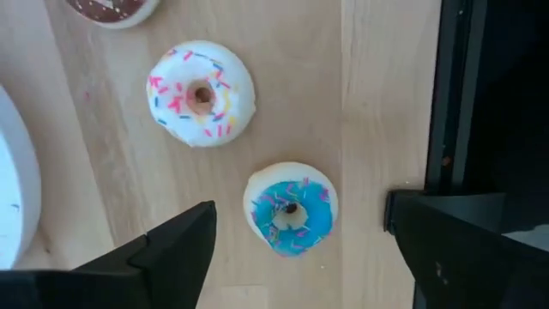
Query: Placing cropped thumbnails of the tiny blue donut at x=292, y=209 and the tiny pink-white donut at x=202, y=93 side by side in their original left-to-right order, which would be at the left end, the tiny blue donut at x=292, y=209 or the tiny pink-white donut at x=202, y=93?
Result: The tiny pink-white donut.
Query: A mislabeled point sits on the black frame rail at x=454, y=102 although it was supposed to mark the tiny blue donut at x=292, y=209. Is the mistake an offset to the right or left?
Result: Right.
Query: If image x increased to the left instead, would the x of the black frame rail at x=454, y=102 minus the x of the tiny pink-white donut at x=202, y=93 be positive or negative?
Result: Negative.
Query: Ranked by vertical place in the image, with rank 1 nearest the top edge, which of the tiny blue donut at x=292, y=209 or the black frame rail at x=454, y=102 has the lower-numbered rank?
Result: The black frame rail.
